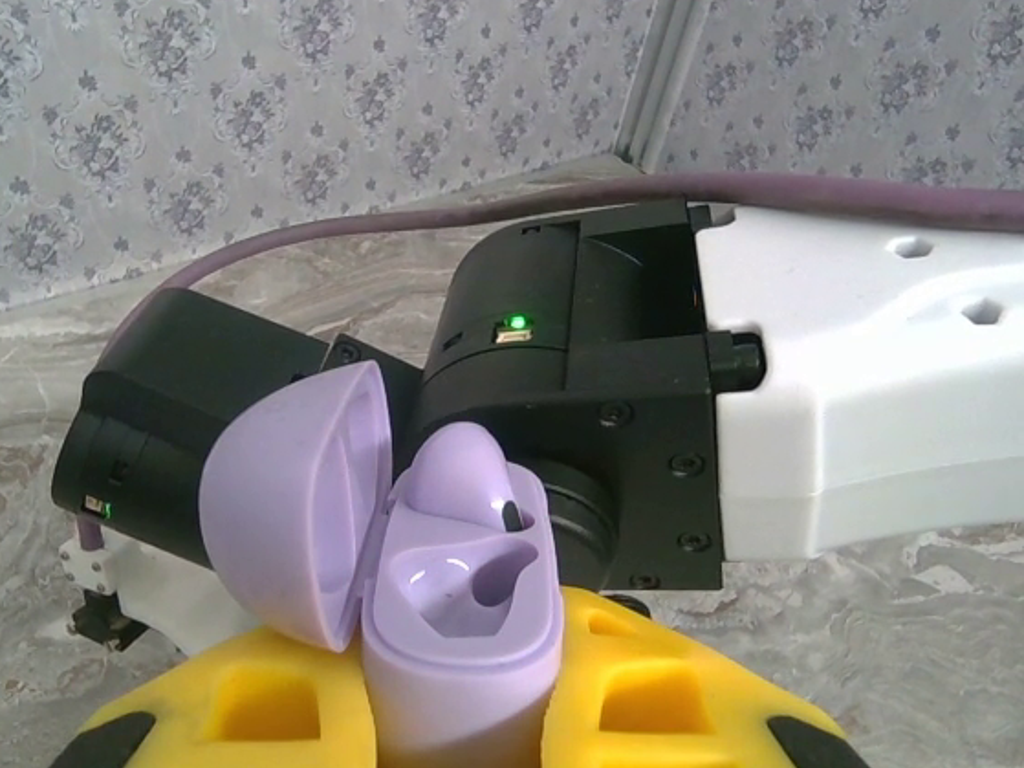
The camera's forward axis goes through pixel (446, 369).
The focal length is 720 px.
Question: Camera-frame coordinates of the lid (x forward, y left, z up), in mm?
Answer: (66, 14, -10)

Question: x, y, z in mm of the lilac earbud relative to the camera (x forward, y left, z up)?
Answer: (86, -2, -13)

